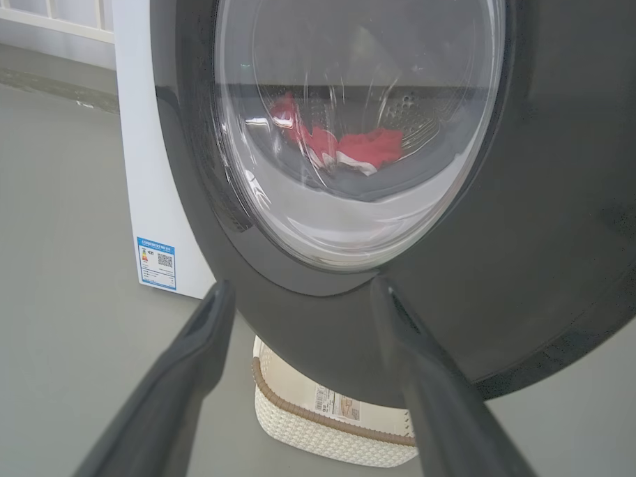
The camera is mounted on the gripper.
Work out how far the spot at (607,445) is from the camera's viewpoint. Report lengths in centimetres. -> 64cm
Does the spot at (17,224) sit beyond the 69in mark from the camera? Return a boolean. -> False
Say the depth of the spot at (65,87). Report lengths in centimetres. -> 103cm
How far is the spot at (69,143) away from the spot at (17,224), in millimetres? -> 391mm
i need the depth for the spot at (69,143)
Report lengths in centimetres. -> 98cm
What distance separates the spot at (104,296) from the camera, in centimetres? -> 62cm
